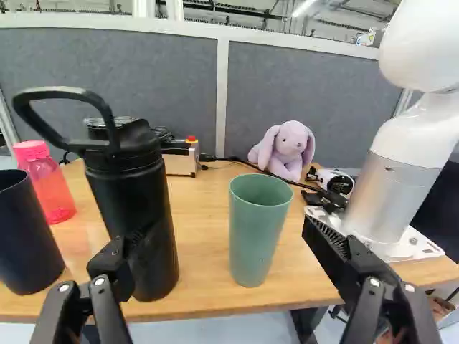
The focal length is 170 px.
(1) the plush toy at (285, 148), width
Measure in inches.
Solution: 7.8 inches
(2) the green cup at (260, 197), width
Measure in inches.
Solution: 2.8 inches
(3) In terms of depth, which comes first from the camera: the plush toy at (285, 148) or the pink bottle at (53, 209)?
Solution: the pink bottle
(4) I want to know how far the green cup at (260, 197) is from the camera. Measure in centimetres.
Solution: 28.2 centimetres
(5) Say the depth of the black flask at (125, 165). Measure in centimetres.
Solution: 15.3 centimetres
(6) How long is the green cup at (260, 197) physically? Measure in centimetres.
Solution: 17.6 centimetres
